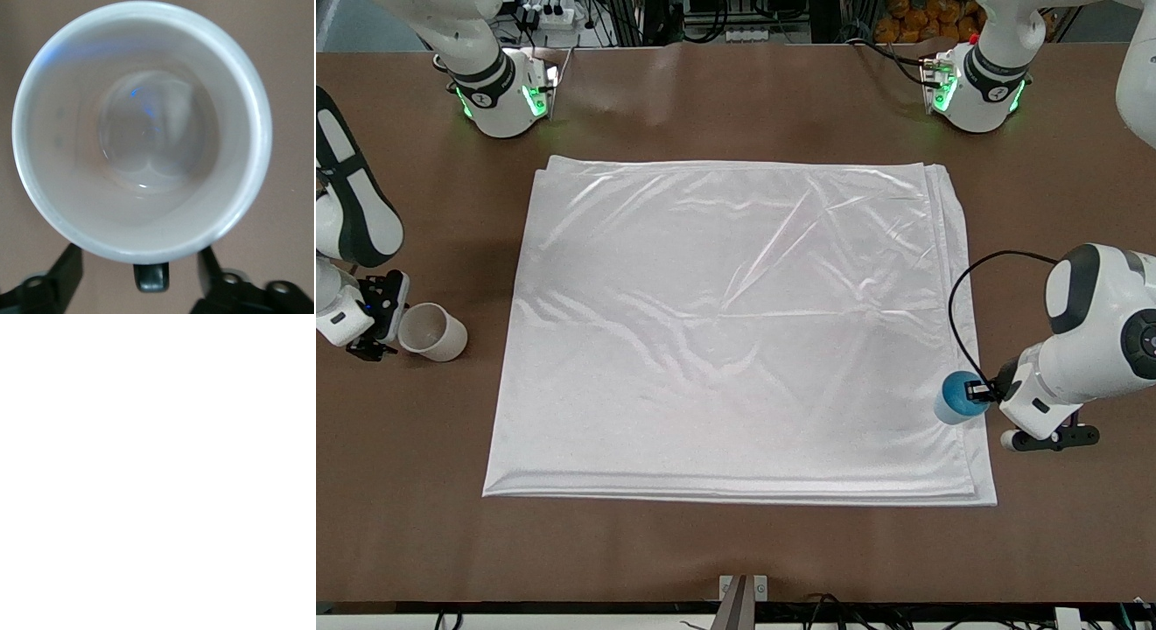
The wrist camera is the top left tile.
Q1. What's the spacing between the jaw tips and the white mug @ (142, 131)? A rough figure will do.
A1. 0.08 metres

